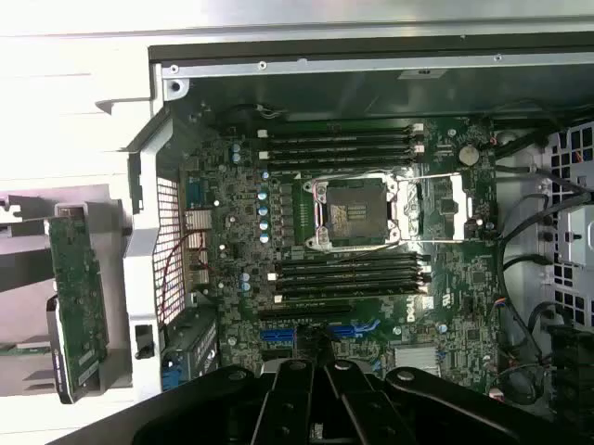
Operator: Work out how far the motherboard located at [232, 213] is from the camera's viewpoint. Use a full sentence.
Robot: By my estimate, the motherboard located at [232, 213] is 35.7 cm from the camera.
Operator: Need depth of point [550, 210] from the camera. Use a full sentence.
Robot: Looking through the camera, point [550, 210] is about 30.8 cm away.
Operator: quick check: point [231, 425] or point [398, 216] closer to cam? Use a full sentence.
Robot: Between point [398, 216] and point [231, 425], the nearer to the camera turns out to be point [231, 425].
Operator: Taking depth into account, what's the distance between point [550, 210] and the motherboard located at [232, 213]? Use a full sentence.
Robot: The motherboard located at [232, 213] lies at a distance from point [550, 210] of about 28.3 cm.
